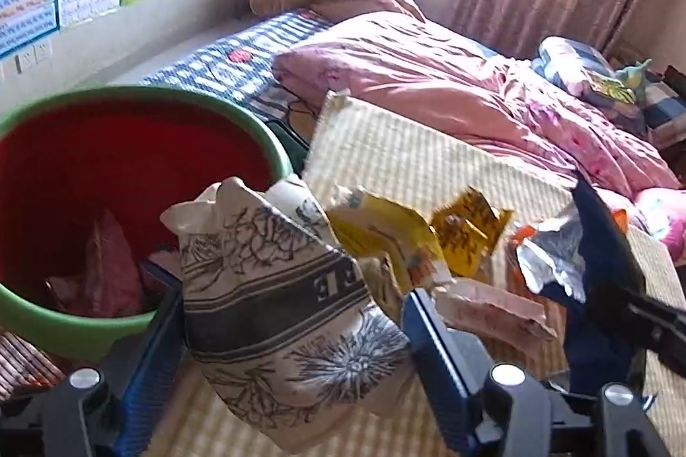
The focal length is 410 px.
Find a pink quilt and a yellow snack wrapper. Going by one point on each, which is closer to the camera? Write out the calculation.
Pink quilt: at (423, 72), depth ≈ 107.8 cm
Yellow snack wrapper: at (368, 224), depth ≈ 29.1 cm
Comparison: 29.1 < 107.8
Closer: yellow snack wrapper
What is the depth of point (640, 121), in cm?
135.6
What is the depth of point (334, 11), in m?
1.669
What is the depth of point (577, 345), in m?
0.141
